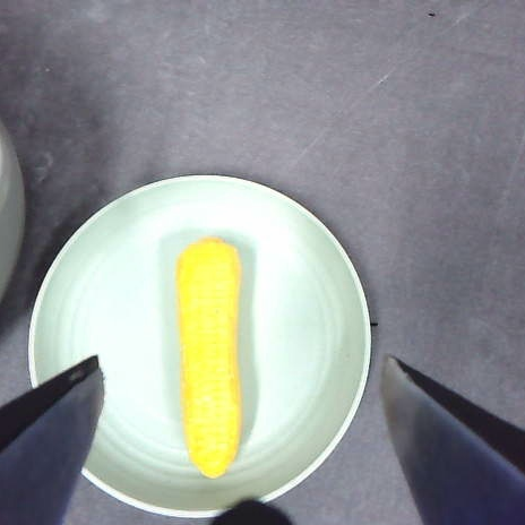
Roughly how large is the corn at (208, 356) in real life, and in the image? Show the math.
Actual size ≈ 13.5 cm
Opposite edges: (208, 238), (208, 476)
Size in the image = 476 - 238 = 238 px
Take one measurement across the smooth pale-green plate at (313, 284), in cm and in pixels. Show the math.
Actual size ≈ 20.2 cm
Opposite edges: (121, 197), (286, 490)
Size in the image = √((286 - 121)² + (490 - 197)²) = 336 px
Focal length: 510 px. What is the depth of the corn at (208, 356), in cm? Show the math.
Distance from the camera = focal length × actual size / size in the image = 510 × 13.5 / 238 = 28.9 cm
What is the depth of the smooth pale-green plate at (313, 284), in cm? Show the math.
Distance from the camera = focal length × actual size / size in the image = 510 × 20.2 / 336 = 30.7 cm
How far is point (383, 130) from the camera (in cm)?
36.7
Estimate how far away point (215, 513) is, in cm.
27.9
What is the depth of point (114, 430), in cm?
30.8
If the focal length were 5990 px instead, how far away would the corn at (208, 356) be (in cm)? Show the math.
Distance from the camera = focal length × actual size / size in the image = 5990 × 13.5 / 238 = 339.8 cm
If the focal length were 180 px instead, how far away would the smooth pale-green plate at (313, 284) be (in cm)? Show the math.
Distance from the camera = focal length × actual size / size in the image = 180 × 20.2 / 336 = 10.8 cm
